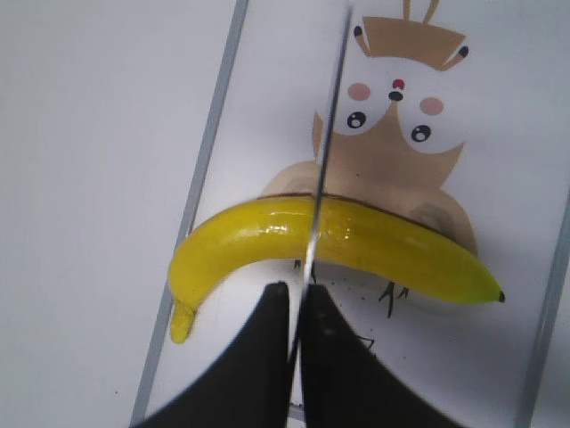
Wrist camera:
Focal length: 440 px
- Where in the image do you see a thin blade, and how far from the camera (in millimeters)?
- (327, 135), 260 millimetres
- what is distance between pixel (421, 104) and the banana near (374, 245)
- 88 millimetres
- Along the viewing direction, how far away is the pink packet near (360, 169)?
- can't see any pink packet
